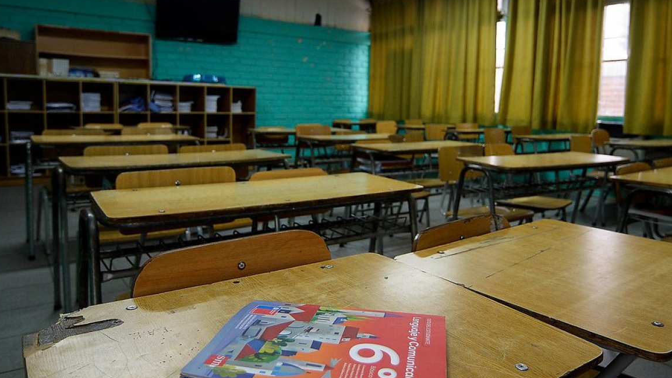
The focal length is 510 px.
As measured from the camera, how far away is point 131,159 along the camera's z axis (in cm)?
298

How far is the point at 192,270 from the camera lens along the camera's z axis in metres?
1.09

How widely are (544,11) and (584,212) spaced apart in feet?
10.1

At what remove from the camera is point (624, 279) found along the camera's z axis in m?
1.11

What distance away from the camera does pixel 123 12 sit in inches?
306

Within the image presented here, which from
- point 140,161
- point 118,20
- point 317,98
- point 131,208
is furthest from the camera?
point 317,98

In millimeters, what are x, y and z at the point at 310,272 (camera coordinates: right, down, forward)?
(-54, 183, 1129)

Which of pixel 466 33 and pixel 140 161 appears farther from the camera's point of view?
pixel 466 33

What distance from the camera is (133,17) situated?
25.7 feet

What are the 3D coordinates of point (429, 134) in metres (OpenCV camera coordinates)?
(1.28, -0.74, 6.87)

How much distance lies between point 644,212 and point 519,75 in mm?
4964

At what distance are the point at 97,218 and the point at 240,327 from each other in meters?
1.12

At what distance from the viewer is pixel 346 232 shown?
2.27 m

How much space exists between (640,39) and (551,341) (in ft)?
20.4

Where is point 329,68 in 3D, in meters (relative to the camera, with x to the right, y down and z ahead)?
(-0.11, -2.31, 9.71)

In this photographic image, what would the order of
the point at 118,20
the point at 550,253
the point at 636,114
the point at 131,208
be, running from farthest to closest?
the point at 118,20
the point at 636,114
the point at 131,208
the point at 550,253

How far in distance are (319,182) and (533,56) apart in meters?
5.64

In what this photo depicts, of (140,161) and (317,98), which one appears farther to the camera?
(317,98)

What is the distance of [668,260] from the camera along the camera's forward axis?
1253 mm

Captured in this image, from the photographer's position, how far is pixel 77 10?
292 inches

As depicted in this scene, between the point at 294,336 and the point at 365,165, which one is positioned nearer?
the point at 294,336

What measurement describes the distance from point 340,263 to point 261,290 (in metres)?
0.23

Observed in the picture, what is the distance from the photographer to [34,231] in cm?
415
